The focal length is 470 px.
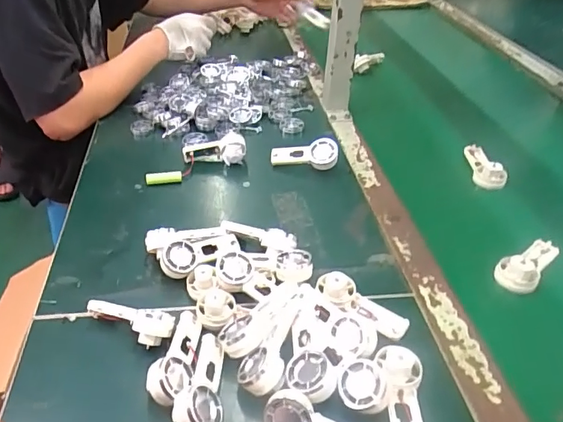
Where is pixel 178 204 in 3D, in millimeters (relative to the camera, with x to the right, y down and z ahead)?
(-141, -9, 624)

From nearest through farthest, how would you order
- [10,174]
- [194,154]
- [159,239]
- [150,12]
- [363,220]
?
[159,239] → [363,220] → [194,154] → [10,174] → [150,12]

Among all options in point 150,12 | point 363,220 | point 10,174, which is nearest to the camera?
point 363,220

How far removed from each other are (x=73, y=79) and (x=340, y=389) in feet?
1.964

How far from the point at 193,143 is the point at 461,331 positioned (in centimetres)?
43.2

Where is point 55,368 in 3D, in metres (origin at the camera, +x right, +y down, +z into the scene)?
(-0.214, 0.149, 0.420)

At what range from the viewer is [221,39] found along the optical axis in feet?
3.610

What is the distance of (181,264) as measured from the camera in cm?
50.5

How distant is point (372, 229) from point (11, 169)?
30.15 inches

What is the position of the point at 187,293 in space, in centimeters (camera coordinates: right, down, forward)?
(-10.0, 8.8, 49.2)

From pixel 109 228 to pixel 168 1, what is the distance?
69.7cm

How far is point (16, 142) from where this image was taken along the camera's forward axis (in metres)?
0.868

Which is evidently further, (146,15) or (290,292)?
(146,15)

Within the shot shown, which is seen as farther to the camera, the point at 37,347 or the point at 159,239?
the point at 159,239

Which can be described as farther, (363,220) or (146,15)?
(146,15)

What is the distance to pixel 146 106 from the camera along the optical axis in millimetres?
783

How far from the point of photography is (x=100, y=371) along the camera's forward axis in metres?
0.421

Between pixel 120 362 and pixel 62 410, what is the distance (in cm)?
6.3

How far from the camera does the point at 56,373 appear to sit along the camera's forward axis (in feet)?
1.365

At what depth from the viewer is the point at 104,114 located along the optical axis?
76.4cm

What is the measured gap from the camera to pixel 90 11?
0.860 metres

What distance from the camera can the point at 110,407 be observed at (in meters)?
0.404

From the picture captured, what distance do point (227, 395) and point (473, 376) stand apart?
0.715 feet
